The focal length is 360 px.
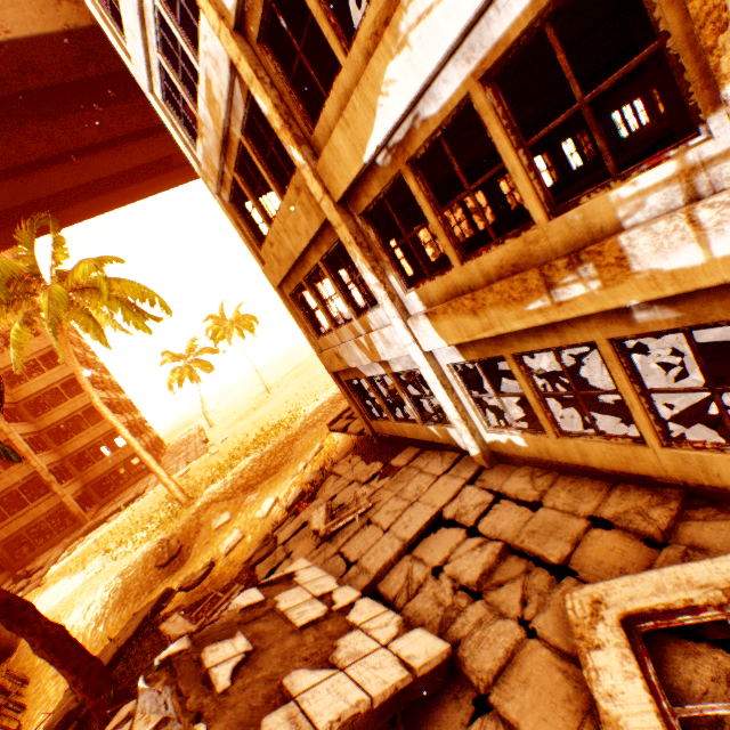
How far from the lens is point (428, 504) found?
23.3 feet

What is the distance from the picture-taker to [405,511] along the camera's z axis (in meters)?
7.35

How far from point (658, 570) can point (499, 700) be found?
2.03 m

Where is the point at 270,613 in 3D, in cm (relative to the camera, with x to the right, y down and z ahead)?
(-137, 362, 532)

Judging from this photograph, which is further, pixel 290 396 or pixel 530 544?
pixel 290 396

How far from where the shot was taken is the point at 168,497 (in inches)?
818

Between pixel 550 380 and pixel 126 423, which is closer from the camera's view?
pixel 550 380

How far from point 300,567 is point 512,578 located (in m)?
3.75

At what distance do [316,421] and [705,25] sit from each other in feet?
67.0

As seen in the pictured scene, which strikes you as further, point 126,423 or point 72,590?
point 126,423

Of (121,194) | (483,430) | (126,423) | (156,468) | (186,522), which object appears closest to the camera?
(483,430)

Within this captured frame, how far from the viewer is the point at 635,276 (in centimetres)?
338

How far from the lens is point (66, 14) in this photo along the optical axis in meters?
11.9

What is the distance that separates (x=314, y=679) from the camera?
12.4 ft

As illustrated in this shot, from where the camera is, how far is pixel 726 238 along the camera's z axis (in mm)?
2773

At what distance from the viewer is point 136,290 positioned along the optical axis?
61.7 ft

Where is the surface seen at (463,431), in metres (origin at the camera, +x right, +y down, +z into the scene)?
(1.93, 1.30, 7.13)

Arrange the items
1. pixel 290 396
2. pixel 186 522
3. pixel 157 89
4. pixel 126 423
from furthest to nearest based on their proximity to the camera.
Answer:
1. pixel 126 423
2. pixel 290 396
3. pixel 186 522
4. pixel 157 89

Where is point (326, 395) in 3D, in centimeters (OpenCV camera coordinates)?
(-249, 197, 2377)

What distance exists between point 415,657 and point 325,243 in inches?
268

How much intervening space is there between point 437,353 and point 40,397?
144 ft

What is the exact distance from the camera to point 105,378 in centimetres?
4228

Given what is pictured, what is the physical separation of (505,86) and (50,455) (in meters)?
39.1
